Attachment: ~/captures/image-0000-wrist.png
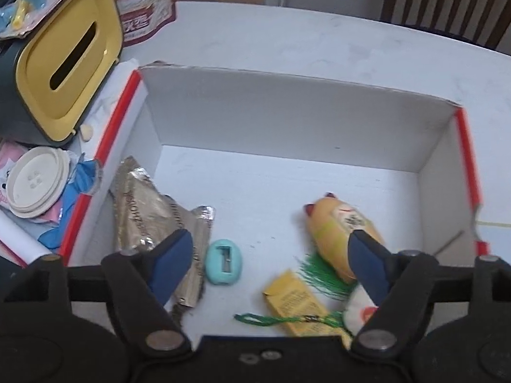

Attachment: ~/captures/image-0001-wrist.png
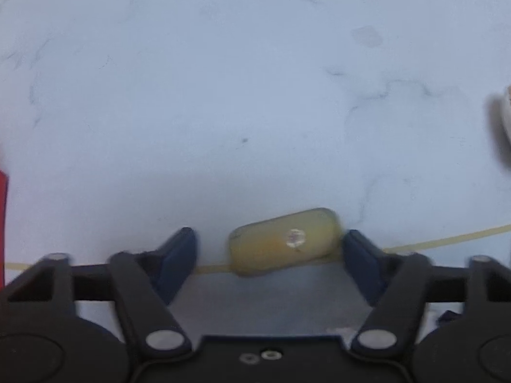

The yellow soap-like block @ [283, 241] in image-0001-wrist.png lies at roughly 6.0 inches from the camera.
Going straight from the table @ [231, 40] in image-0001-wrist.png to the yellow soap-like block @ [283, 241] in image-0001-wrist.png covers 4.9 inches.
